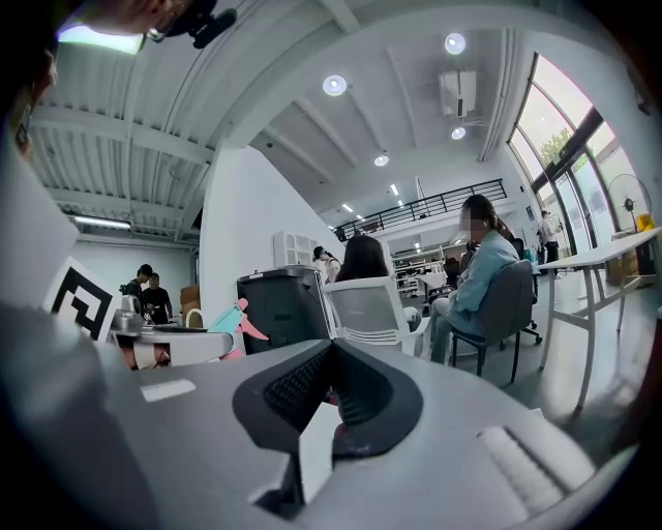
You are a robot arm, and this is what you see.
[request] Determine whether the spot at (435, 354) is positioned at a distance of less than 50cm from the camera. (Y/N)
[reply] N
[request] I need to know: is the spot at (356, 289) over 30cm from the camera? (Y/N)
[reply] Y
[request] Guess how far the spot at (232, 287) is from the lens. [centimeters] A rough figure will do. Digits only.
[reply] 103
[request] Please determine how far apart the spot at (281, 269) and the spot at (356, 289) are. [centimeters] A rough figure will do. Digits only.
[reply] 52
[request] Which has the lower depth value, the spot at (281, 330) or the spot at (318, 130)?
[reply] spot at (281, 330)
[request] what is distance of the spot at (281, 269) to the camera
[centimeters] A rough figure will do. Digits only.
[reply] 98
